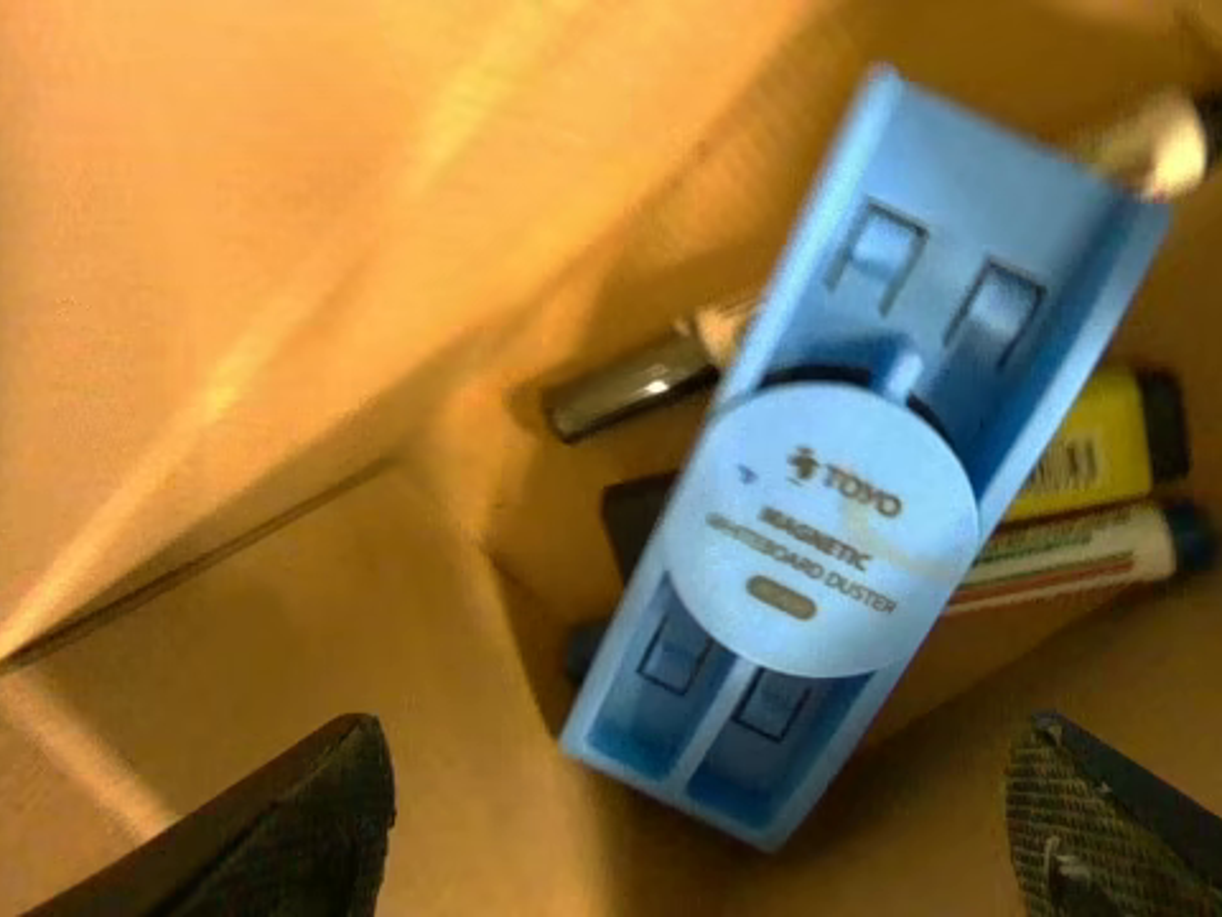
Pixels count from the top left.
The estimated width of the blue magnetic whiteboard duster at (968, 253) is 50 millimeters.
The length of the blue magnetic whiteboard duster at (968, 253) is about 143 millimeters.
